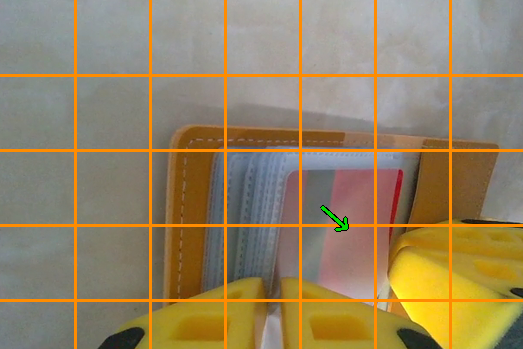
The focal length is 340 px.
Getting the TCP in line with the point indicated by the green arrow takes 0.9 in to the right and 0.4 in up.
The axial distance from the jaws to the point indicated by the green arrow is 0.6 in.
